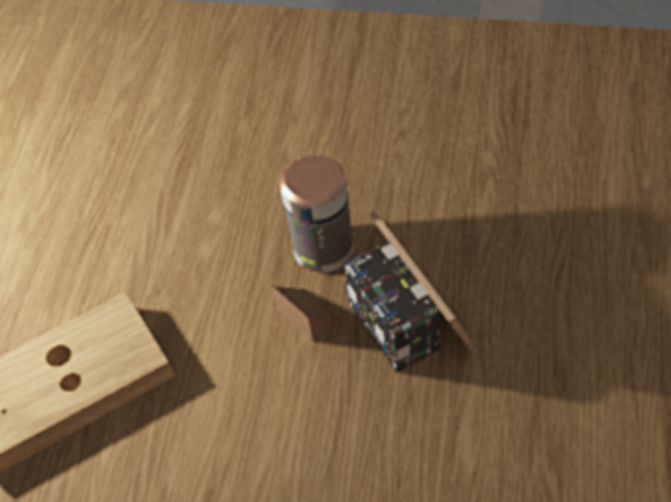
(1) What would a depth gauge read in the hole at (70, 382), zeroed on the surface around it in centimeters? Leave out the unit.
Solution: 1.9
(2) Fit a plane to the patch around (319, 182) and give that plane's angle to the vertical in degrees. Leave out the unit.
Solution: 90
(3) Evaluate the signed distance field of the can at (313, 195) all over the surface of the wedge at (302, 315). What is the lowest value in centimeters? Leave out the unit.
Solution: 2.2
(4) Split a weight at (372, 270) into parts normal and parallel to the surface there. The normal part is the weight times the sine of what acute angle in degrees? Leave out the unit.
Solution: 90
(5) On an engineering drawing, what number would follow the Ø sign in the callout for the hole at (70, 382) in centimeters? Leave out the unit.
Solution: 2.2
